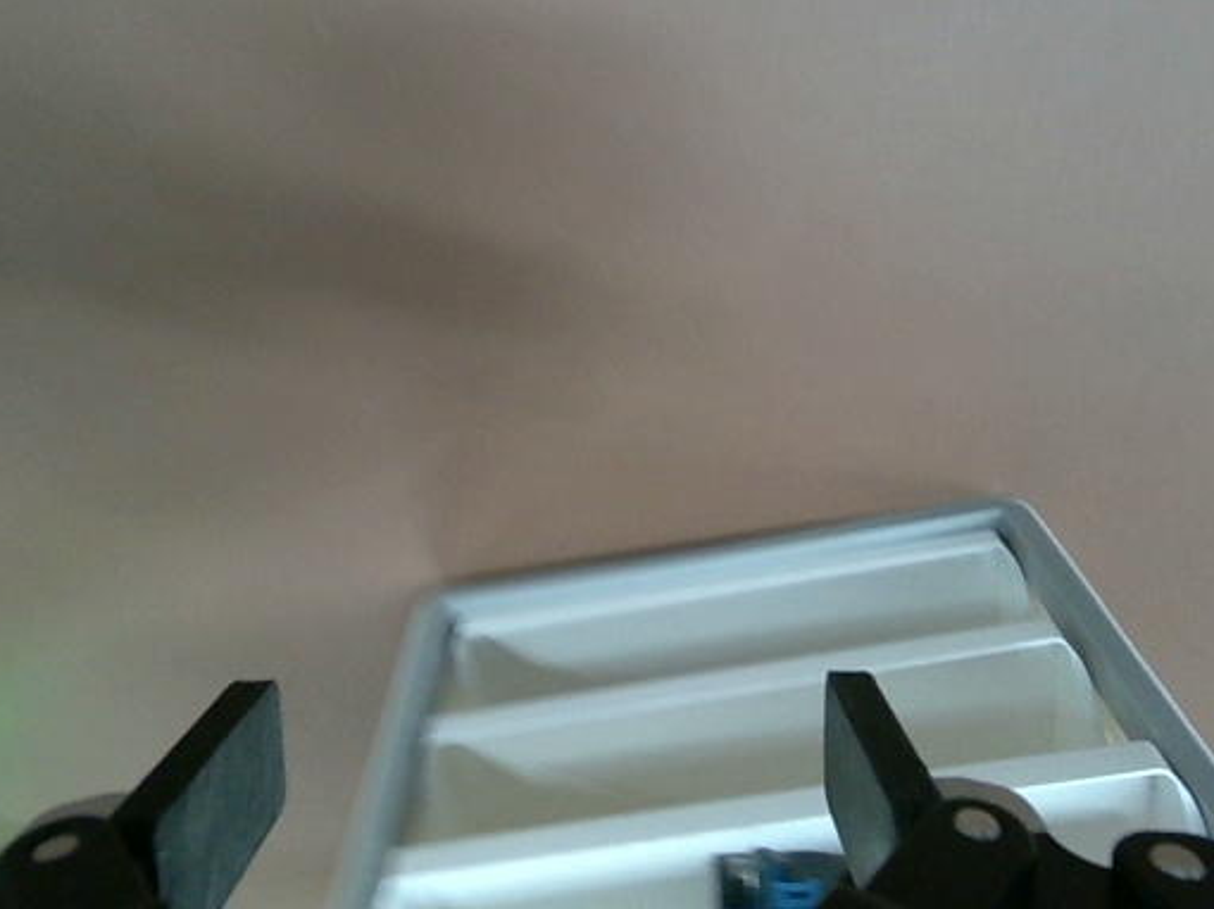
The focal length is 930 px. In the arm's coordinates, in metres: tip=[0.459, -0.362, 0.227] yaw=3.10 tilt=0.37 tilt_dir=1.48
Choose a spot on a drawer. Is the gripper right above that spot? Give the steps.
Drawer: at (634, 838)
Going straight down, the gripper lands at: (600, 243)
Offset right in the image: about 0.012 m
Offset up in the image: about -0.149 m
Image right, in the arm's axes = (cos(yaw), sin(yaw)) = (cos(3.10), sin(3.10)) = (-0.999, 0.042)
Image up, in the arm's axes = (-sin(yaw), cos(yaw)) = (-0.042, -0.999)
Move = offset right * image right + offset up * image up = 0.012 * (-0.999, 0.042) + (-0.149) * (-0.042, -0.999) = (-0.006, 0.149) m
Target = tip + move = (0.459, -0.362) + (-0.006, 0.149) = (0.453, -0.213) m
Distance to move = sqrt((-0.006)^2 + 0.149^2) = 0.149 m
Lined up (within 0.02 m)? 0.149 >= 0.02, so no
